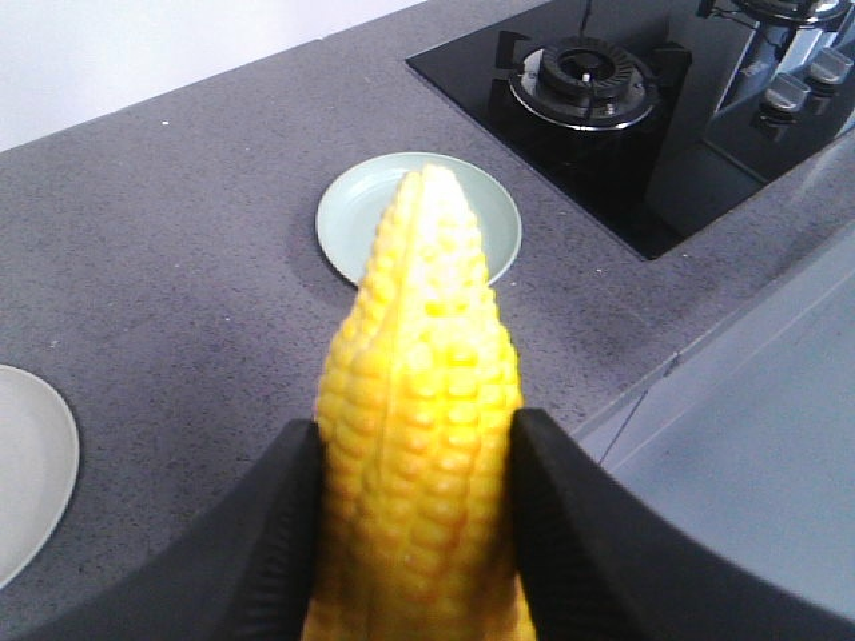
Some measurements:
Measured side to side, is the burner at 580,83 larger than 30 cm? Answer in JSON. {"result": false}
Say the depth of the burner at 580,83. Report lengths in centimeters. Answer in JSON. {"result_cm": 77.1}
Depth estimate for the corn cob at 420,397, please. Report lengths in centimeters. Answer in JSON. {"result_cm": 10.0}
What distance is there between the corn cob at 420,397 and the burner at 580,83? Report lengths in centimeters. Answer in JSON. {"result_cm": 74.3}
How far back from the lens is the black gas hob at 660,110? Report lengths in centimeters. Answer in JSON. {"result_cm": 79.8}
